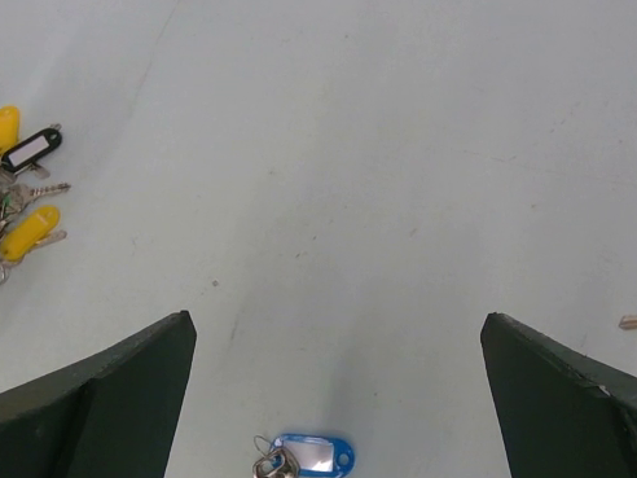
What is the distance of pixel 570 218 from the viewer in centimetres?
31.4

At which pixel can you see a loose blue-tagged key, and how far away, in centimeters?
[313, 457], 28.1 centimeters

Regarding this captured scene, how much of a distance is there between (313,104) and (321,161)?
5.0cm

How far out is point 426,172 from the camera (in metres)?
0.34

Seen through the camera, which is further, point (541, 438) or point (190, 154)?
point (190, 154)

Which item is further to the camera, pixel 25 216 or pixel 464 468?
pixel 25 216

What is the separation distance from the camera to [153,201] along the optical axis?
369 mm

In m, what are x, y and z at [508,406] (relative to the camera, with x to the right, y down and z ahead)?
(0.048, 0.043, 0.125)

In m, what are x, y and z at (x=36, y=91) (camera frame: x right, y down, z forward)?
(-0.232, -0.121, 0.431)

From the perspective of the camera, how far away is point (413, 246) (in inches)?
12.74

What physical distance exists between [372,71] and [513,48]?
10.5 cm

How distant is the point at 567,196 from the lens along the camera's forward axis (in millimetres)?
321

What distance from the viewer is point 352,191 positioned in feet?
1.14

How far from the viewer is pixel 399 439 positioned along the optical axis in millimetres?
278

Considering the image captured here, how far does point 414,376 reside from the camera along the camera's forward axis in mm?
291

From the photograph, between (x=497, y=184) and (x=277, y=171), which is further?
(x=277, y=171)

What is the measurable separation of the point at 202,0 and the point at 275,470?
0.38 m

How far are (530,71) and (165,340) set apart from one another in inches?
13.27
